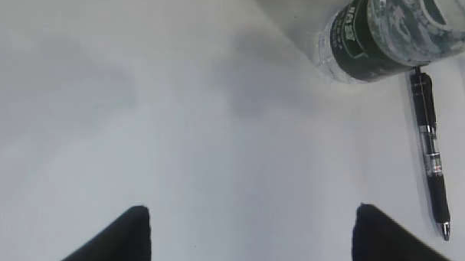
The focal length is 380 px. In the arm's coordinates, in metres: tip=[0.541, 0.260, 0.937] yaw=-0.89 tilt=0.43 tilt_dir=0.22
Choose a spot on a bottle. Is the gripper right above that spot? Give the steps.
Bottle: at (398, 24)
Where the gripper would land: (206, 178)
Error right in the picture ≈ 0.086 m
Error up in the picture ≈ 0.089 m
Picture right, in the arm's axes = (cos(yaw), sin(yaw)) = (cos(-0.89), sin(-0.89)) = (0.629, -0.777)
Picture up, in the arm's axes = (-sin(yaw), cos(yaw)) = (0.777, 0.629)
Move = error right * picture right + error up * picture up = 0.086 * (0.629, -0.777) + 0.089 * (0.777, 0.629) = (0.123, -0.011) m
Target = tip + move = (0.541, 0.260) + (0.123, -0.011) = (0.664, 0.249) m
Distance to move = sqrt(0.123^2 + (-0.011)^2) = 0.123 m
Lined up (within 0.02 m)? 0.123 >= 0.02, so no
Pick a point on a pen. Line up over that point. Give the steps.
Pen: at (431, 154)
Where the gripper would land: (206, 178)
Error right in the picture ≈ 0.181 m
Error up in the picture ≈ 0.018 m
Picture right, in the arm's axes = (cos(yaw), sin(yaw)) = (cos(-0.89), sin(-0.89)) = (0.629, -0.777)
Picture up, in the arm's axes = (-sin(yaw), cos(yaw)) = (0.777, 0.629)
Move = error right * picture right + error up * picture up = 0.181 * (0.629, -0.777) + 0.018 * (0.777, 0.629) = (0.128, -0.129) m
Target = tip + move = (0.541, 0.260) + (0.128, -0.129) = (0.669, 0.131) m
Distance to move = sqrt(0.128^2 + (-0.129)^2) = 0.182 m
Lined up to begin with (within 0.02 m)? 0.182 >= 0.02, so no
